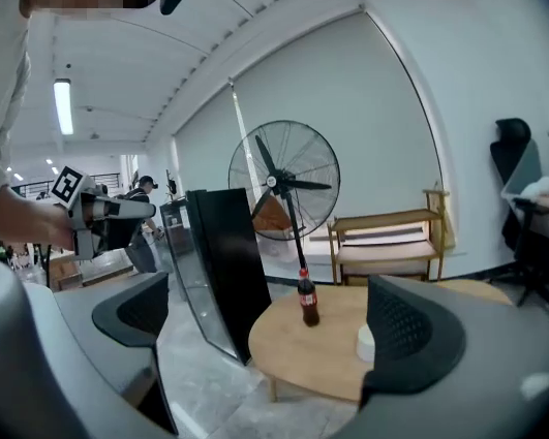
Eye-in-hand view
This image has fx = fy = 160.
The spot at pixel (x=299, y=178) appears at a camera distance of 91.8cm.
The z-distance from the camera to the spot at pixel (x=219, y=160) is 196.6cm.
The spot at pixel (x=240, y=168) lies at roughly 105.7cm from the camera.
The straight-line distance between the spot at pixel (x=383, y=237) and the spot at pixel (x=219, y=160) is 205.8cm.
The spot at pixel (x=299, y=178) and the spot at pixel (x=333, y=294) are 65.6cm apart.
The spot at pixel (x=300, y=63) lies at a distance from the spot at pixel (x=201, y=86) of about 138.2cm.
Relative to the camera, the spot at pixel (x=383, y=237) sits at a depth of 116.5cm.
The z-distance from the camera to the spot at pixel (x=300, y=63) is 111.6cm.
